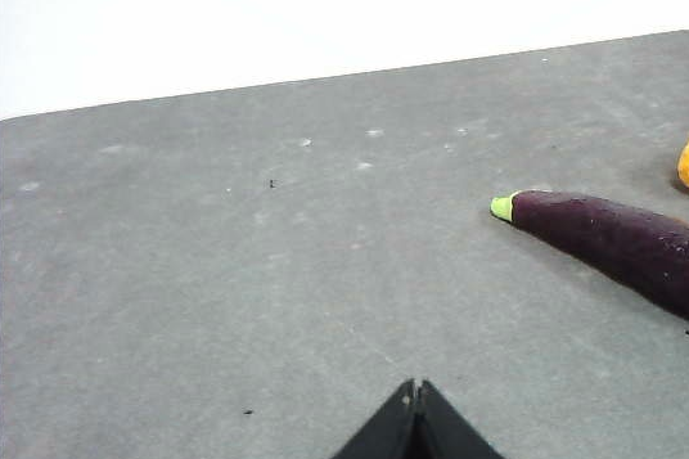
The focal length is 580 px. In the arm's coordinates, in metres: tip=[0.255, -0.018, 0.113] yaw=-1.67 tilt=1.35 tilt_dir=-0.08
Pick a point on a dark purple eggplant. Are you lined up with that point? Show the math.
Dark purple eggplant: pixel (633, 250)
Going straight down, the gripper lands: below the picture
Offset right in the picture: about 0.110 m
Offset up in the picture: about 0.173 m
Picture right, in the arm's axes = (cos(yaw), sin(yaw)) = (cos(-1.67), sin(-1.67)) = (-0.099, -0.995)
Picture up, in the arm's axes = (-sin(yaw), cos(yaw)) = (0.995, -0.099)
Move = offset right * picture right + offset up * picture up = 0.110 * (-0.099, -0.995) + 0.173 * (0.995, -0.099) = (0.161, -0.127) m
Target = tip + move = (0.255, -0.018) + (0.161, -0.127) = (0.416, -0.145) m
Distance to move = sqrt(0.161^2 + (-0.127)^2) = 0.205 m
Lined up (within 0.02 m)? 0.205 >= 0.02, so no
